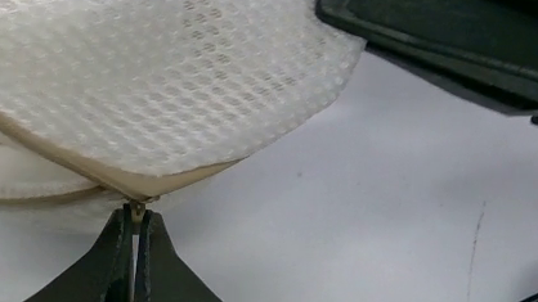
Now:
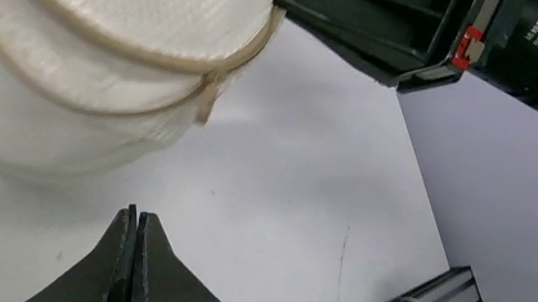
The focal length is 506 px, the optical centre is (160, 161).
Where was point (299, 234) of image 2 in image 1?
[415, 217]
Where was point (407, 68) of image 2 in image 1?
moved
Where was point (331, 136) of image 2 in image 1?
hidden
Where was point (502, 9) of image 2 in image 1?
moved
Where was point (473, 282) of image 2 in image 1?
out of view
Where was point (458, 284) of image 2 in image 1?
out of view
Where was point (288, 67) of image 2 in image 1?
hidden
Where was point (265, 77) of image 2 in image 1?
hidden
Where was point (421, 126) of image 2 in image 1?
out of view
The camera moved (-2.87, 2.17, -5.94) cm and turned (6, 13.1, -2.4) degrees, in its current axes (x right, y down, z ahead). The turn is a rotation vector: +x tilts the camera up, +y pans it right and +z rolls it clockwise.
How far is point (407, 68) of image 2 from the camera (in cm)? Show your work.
Same point in image 1: it moved, so can't triangulate
Depth by eye: about 24.2 cm
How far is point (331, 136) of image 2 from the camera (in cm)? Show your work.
Same point in image 1: hidden, so can't triangulate
Depth by eye: about 54.5 cm
